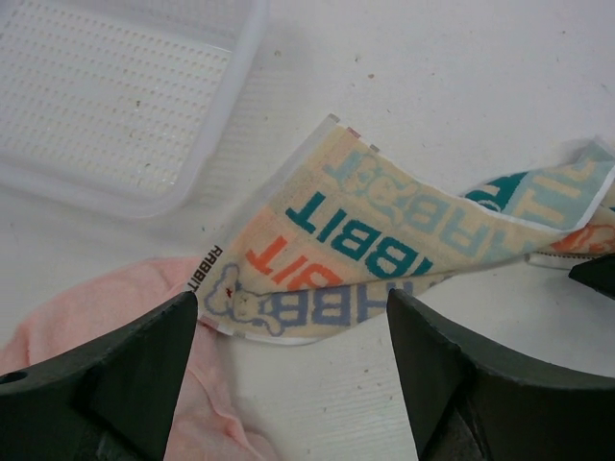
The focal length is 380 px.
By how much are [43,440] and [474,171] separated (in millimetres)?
408

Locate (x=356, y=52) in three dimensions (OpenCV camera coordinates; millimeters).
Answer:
(48, -206, 424)

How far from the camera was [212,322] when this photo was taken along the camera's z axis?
12.78 inches

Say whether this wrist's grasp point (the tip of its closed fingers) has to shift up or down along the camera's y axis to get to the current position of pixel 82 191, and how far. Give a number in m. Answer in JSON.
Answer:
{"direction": "up", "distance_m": 0.055}

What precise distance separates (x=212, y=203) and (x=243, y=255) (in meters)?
0.062

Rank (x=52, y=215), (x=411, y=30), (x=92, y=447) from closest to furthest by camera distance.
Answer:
1. (x=92, y=447)
2. (x=52, y=215)
3. (x=411, y=30)

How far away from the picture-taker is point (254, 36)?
0.314m

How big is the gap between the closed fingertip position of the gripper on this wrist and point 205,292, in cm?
20.1

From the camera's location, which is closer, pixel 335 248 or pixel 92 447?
pixel 92 447

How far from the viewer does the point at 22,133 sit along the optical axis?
0.375 meters

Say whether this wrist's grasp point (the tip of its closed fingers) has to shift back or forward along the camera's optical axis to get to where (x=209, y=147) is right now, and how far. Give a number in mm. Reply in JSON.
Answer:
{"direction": "forward", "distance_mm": 128}

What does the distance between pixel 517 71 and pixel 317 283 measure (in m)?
0.340

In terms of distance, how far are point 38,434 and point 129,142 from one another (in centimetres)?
37.0

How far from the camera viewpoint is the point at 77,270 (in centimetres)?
34.6

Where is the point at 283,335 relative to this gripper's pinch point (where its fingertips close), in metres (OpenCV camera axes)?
(-0.019, 0.068, 0.192)

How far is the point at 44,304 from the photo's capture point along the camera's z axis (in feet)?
1.085

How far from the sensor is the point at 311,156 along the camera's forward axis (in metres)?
0.388

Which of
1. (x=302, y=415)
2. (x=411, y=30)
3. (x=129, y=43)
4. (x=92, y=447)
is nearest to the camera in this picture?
(x=92, y=447)

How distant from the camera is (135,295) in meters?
0.341

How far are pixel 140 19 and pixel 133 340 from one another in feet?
1.441

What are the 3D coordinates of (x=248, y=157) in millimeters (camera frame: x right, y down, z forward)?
(-67, -77, 384)

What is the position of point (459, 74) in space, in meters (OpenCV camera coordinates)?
(0.166, -0.181, 0.423)

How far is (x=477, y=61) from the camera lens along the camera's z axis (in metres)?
0.429

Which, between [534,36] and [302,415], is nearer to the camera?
[302,415]

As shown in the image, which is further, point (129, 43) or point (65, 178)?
point (129, 43)

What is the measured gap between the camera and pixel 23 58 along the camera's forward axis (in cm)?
39.5

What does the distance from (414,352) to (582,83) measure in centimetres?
47.4
